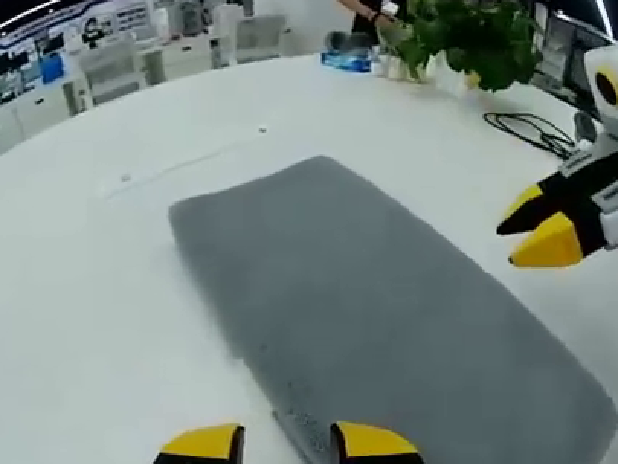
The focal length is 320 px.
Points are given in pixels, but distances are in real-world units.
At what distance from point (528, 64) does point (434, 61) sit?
248 millimetres

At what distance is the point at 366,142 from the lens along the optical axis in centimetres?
43.5

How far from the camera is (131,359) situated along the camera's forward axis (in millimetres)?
179

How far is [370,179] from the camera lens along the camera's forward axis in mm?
355

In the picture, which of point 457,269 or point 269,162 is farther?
point 269,162

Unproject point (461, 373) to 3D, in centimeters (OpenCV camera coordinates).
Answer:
(9.5, 8.3, 16.9)

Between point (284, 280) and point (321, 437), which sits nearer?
point (321, 437)

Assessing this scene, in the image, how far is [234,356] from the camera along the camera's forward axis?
18.7 cm

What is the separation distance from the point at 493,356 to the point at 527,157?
445mm

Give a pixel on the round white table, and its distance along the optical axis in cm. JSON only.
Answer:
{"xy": [52, 319], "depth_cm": 19.8}

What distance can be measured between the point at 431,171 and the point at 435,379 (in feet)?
0.911

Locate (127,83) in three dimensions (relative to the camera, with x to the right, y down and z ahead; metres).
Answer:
(-1.388, -1.223, 2.062)

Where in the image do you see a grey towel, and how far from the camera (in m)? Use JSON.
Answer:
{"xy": [388, 312], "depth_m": 0.206}

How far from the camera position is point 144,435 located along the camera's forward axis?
140 millimetres

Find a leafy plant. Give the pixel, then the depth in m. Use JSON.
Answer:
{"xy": [467, 37], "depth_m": 0.548}

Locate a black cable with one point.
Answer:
(534,128)

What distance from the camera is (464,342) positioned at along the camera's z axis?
7.31 inches

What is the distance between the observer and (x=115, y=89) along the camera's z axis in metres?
2.027

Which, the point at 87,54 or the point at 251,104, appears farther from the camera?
the point at 87,54

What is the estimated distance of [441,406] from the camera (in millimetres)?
153

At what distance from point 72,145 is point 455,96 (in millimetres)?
878
